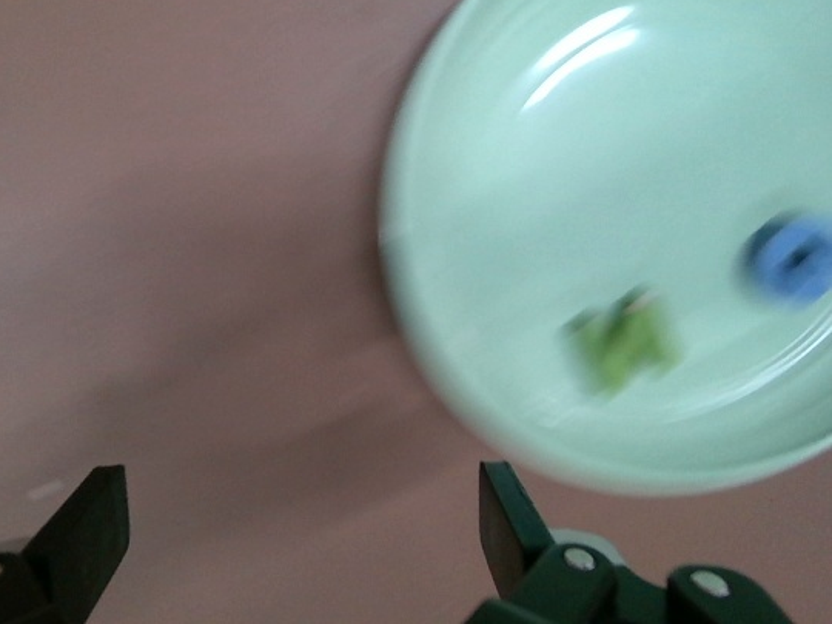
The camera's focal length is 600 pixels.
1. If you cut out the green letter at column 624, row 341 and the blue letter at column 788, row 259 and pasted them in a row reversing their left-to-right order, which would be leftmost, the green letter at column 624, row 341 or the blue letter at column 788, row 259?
the blue letter
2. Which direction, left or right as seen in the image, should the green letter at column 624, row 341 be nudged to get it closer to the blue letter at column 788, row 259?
right
